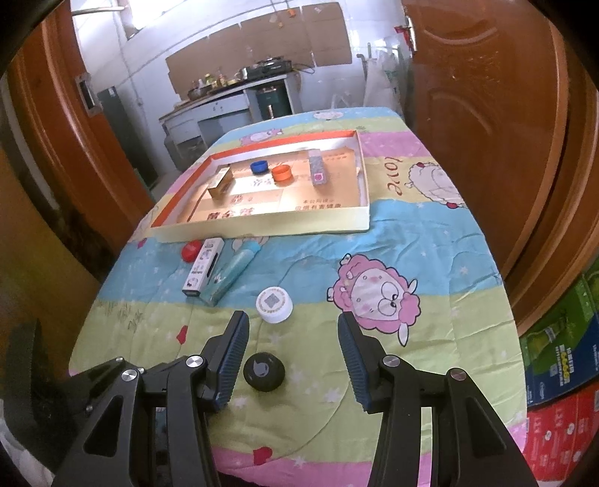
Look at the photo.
- To slide the white box located at <204, 271> toward the centre of the photo, which side of it should you push on, left or right?
- Left.
- If the gripper ignored the item closer to the image's bottom edge, which of the black cap located at <263, 371> or the orange cap located at <282, 174> would it pick?
- The orange cap.
- If a point cloud filter discards everything beyond a cutoff distance, which of the white cap located at <274, 304> or the orange cap located at <282, 174> could survive while the other is cut?
- The white cap.
- For the white cap located at <274, 304> and the orange cap located at <282, 174> to be equally far from the camera by moving only the white cap located at <274, 304>, should the white cap located at <274, 304> go away from the camera or toward the camera?
- Away from the camera.
